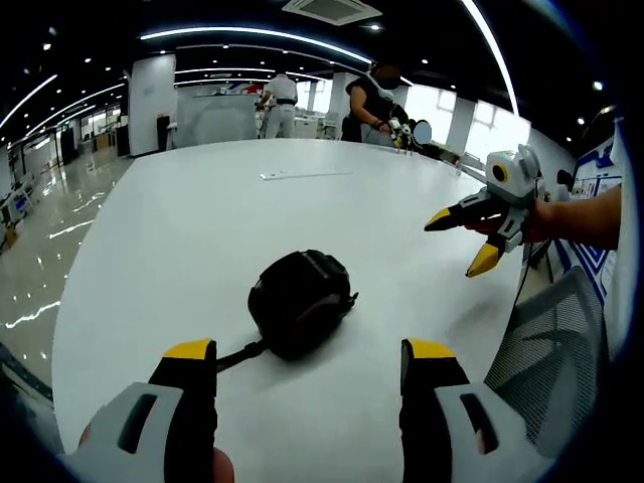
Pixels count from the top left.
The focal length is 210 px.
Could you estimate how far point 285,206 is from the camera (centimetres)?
Close to 41.3 centimetres.
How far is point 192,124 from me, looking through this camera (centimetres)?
Its depth is about 83.0 centimetres.
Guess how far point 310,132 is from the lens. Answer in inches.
Around 148.5 inches.
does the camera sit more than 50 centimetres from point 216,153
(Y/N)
Y
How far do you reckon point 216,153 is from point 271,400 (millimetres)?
roughly 834 millimetres
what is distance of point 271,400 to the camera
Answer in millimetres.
Approximately 140 millimetres.
